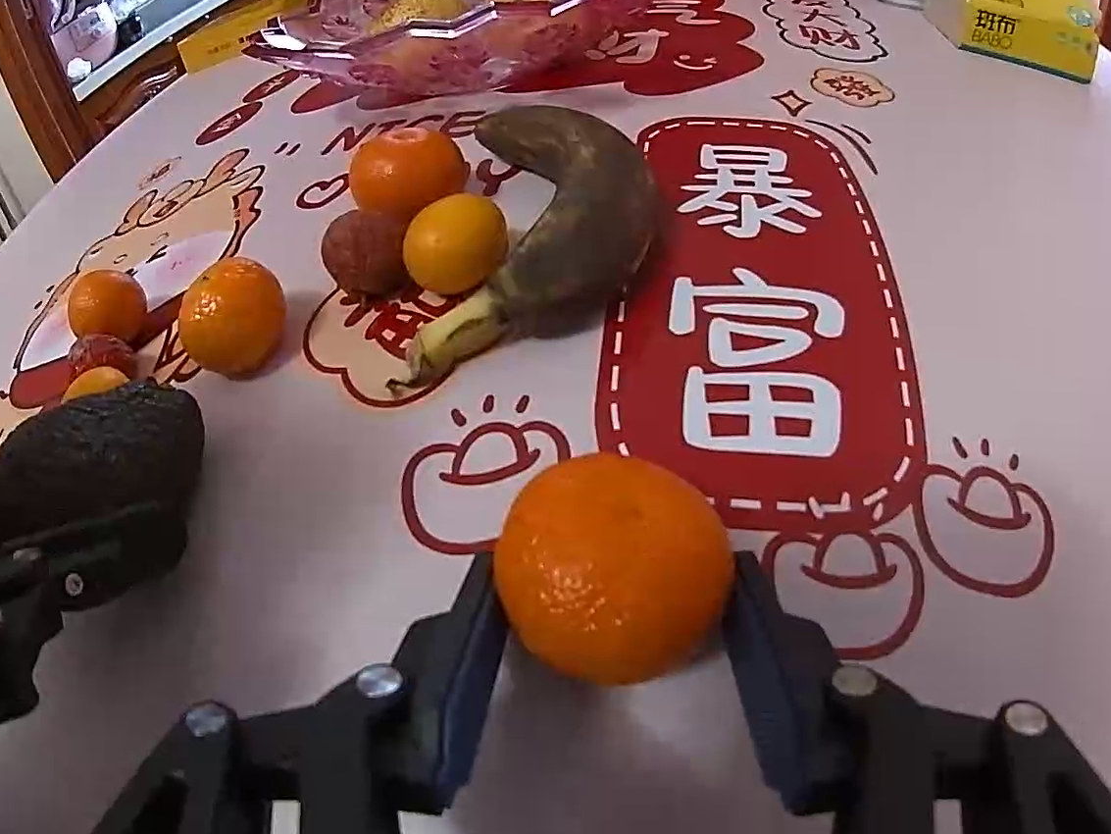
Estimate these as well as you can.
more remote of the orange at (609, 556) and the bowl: the bowl
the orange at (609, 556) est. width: 0.043 m
